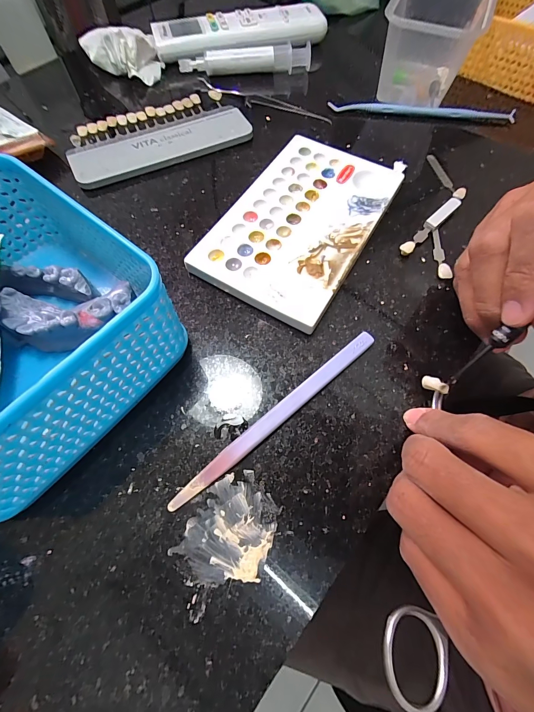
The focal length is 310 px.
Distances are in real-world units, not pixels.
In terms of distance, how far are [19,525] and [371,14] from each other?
0.66 m

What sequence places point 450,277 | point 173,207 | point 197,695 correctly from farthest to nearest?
point 173,207 → point 450,277 → point 197,695

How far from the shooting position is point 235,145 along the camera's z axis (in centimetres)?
26.5

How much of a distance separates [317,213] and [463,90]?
260mm

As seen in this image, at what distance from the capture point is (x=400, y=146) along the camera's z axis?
27.0 centimetres

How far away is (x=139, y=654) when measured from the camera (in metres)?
0.13

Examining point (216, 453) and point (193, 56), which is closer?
point (216, 453)

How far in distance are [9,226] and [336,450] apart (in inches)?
8.99

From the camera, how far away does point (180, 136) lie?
0.862 ft

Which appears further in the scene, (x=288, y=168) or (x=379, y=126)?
(x=379, y=126)

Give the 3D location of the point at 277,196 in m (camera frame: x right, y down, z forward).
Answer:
(0.008, -0.115, 0.227)

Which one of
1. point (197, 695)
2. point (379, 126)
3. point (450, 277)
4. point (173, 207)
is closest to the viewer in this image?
point (197, 695)

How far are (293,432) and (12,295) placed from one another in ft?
0.54

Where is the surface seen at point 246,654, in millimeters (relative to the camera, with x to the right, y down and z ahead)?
(-9, 122, 128)

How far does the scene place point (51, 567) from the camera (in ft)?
0.46

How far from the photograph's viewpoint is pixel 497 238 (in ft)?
0.45

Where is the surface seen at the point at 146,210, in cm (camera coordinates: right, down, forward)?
(-9.0, -10.9, 23.4)

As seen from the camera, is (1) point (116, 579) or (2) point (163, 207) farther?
(2) point (163, 207)

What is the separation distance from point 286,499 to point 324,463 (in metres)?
0.03

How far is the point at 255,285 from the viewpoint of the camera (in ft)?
0.64

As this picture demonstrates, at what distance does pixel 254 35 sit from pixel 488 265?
0.35 m

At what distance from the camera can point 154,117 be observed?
273mm

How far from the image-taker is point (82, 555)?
5.60 inches
